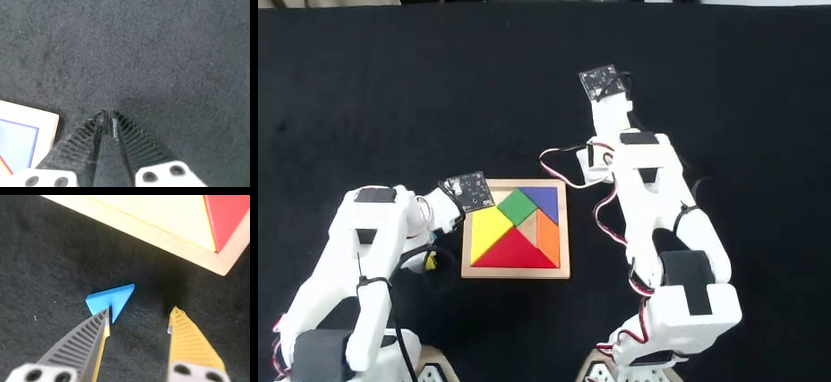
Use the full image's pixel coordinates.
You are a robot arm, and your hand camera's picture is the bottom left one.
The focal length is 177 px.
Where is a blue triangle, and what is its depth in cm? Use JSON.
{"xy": [111, 297], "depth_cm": 12.6}
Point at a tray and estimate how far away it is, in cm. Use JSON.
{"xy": [156, 236], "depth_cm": 10.6}
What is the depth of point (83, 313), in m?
0.140
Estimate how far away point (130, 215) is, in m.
0.104
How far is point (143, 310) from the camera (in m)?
0.130
